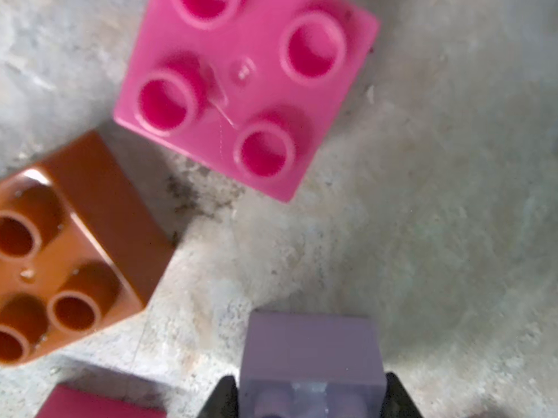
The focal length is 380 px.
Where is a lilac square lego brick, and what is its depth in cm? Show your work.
Location: (314, 382)
Edges: (239, 400), (379, 408)
Size in pixels = √((379 − 239)² + (408 − 400)²) = 140 px
True size ≈ 3.1 cm
Distance from the camera = focal length × true size / size in pixels = 380 × 3.1 / 140 = 8.4 cm
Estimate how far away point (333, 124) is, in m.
0.079
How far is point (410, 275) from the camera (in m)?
0.092
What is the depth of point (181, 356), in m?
0.101
